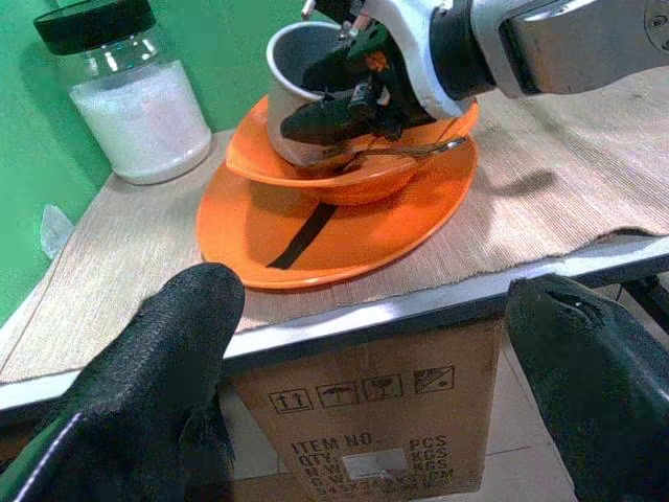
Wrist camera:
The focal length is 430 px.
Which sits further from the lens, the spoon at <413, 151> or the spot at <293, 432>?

The spot at <293, 432>

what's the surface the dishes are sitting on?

a light wood-look tabletop

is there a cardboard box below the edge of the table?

yes, there's a cardboard box down there.

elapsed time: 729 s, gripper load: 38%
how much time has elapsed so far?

729 s have elapsed so far.

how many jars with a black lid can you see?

there is one jar with a black lid.

